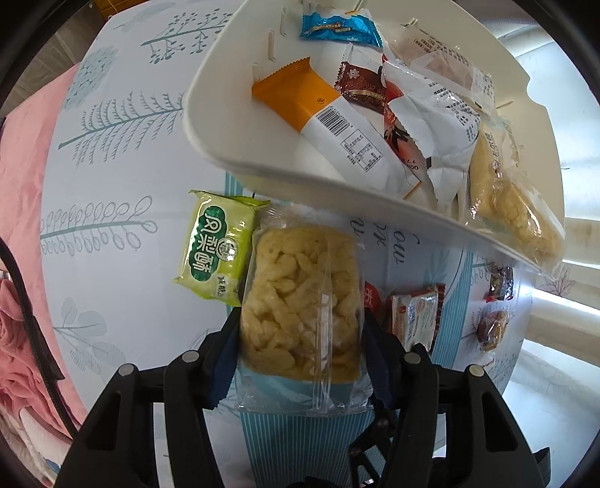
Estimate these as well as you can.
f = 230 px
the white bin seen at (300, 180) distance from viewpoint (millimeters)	68
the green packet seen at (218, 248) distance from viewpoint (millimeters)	125
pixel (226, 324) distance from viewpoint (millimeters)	96
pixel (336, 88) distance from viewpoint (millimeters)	133
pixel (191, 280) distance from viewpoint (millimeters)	125
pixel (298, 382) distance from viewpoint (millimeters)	87
